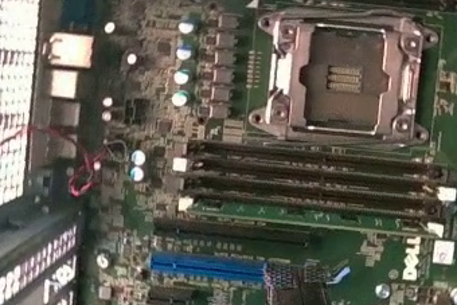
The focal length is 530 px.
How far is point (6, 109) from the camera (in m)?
0.251
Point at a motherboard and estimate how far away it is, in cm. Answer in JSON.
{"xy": [317, 88], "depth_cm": 30.5}
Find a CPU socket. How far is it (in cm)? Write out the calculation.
Pixel: (344, 67)
Endpoints: (270, 73), (418, 81)
Size in pixels = √((418 - 270)² + (81 - 73)²) = 148 px
True size ≈ 8.4 cm
Depth = focal length · true size / size in pixels = 530 · 8.4 / 148 = 30.1 cm
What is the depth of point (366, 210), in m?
0.305
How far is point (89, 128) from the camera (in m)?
0.310
